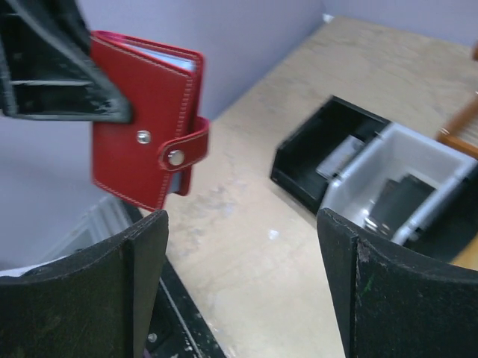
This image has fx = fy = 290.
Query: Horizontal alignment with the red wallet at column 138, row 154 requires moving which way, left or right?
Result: Left.
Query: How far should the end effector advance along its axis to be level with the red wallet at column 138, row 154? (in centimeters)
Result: 6.0 centimeters.
